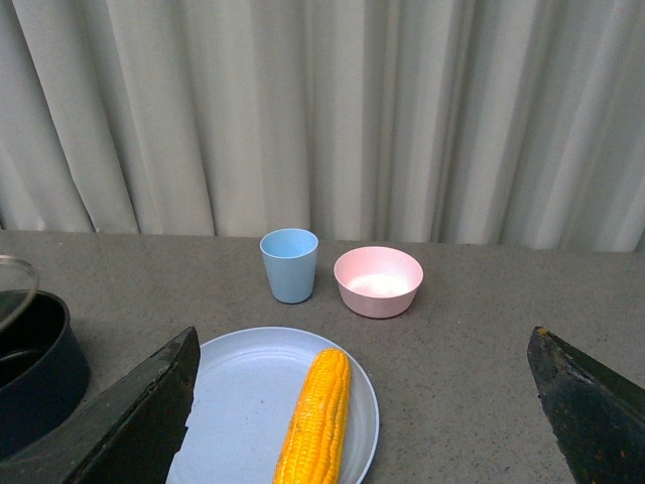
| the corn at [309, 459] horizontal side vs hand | left |
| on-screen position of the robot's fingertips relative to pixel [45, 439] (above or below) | above |
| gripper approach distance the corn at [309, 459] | 10.8 cm |
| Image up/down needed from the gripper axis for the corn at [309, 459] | down |
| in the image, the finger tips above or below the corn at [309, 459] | above |
